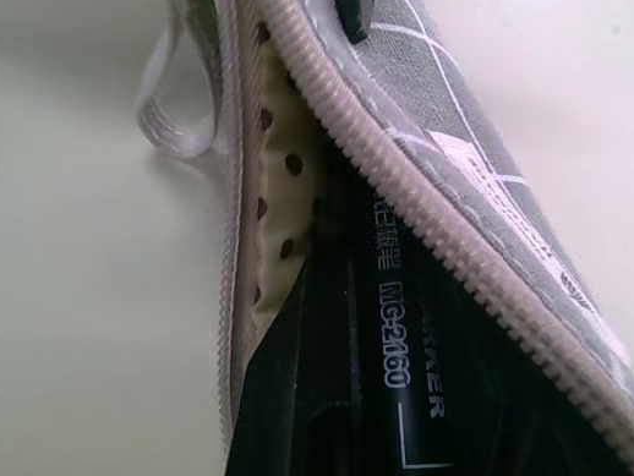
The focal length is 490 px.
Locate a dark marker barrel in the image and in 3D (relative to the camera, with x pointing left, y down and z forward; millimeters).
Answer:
(397, 343), at (-11, 15, 68)

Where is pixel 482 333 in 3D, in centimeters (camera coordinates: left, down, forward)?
(-2.2, 1.2, 6.2)

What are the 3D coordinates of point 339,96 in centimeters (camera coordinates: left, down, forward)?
(-0.3, -1.8, 6.0)

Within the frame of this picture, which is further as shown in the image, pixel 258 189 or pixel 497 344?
pixel 258 189

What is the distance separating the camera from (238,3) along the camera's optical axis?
72 millimetres

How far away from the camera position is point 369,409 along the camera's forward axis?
2.54 inches

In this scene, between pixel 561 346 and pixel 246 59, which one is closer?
pixel 561 346

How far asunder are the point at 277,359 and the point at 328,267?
0.073 ft

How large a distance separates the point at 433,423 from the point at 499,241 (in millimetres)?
25

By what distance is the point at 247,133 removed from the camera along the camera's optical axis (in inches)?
3.19

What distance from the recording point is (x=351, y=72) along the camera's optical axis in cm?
6.5

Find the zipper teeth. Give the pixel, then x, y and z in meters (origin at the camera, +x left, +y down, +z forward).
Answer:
[446, 246], at (-0.016, 0.001, 0.058)

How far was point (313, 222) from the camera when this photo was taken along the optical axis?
0.287 feet

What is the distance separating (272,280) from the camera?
0.084 metres

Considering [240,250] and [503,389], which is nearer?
[503,389]

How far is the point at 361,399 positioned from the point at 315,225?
0.111ft

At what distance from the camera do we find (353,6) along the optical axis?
81 mm

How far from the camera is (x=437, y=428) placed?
0.202 feet
